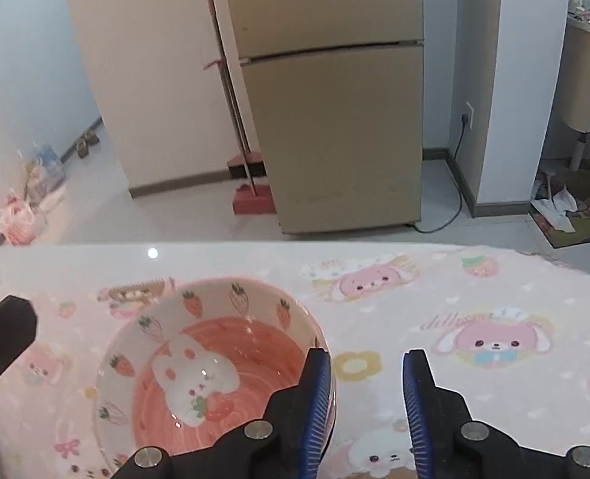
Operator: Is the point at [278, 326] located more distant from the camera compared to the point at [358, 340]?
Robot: no
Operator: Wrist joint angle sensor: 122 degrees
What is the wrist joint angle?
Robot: The wrist joint angle is 122 degrees.
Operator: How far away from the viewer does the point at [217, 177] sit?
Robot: The point at [217, 177] sits about 1820 millimetres away.
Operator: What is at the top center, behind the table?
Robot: It is a beige refrigerator.
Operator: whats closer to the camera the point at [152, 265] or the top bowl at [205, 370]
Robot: Should be the top bowl at [205, 370].
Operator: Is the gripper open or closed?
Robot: The gripper is open.
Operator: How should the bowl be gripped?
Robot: Gently, by its rim.
